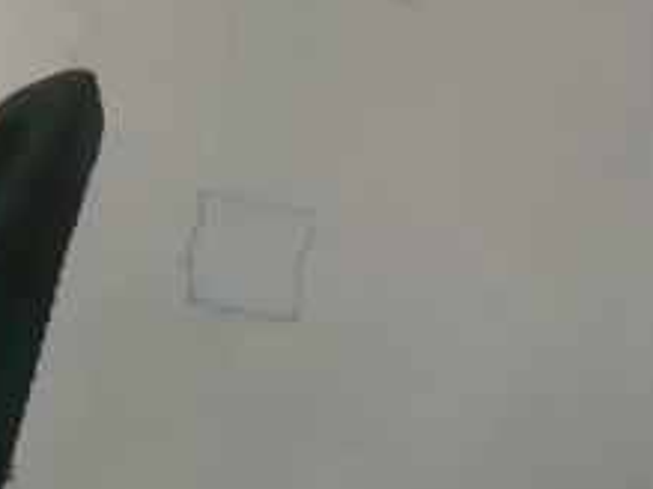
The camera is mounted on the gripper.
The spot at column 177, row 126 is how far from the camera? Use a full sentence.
The z-distance from the camera to the spot at column 177, row 126 is 42.8 centimeters.

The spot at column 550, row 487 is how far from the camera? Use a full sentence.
The z-distance from the camera to the spot at column 550, row 487 is 41.8 centimeters.

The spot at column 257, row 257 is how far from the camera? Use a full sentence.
The z-distance from the camera to the spot at column 257, row 257 is 42.5 centimeters.

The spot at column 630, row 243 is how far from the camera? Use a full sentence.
The z-distance from the camera to the spot at column 630, row 243 is 42.5 centimeters.

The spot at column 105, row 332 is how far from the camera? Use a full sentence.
The z-distance from the camera to the spot at column 105, row 332 is 42.3 centimeters.

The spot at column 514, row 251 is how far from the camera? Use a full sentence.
The z-distance from the camera to the spot at column 514, row 251 is 42.5 centimeters.

